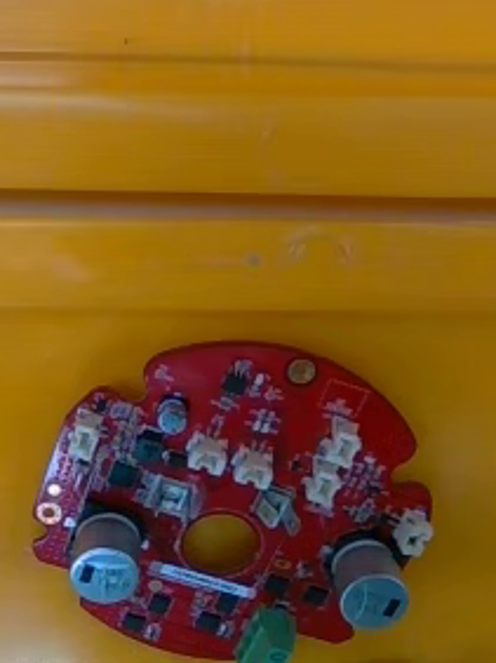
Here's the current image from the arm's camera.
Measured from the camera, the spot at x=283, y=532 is 8.8in away.
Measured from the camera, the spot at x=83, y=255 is 5.7in away.
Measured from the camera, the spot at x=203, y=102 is 5.7in away.
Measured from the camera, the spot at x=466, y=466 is 9.2in away.
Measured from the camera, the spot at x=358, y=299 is 6.0in away.
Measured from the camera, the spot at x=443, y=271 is 6.0in away.
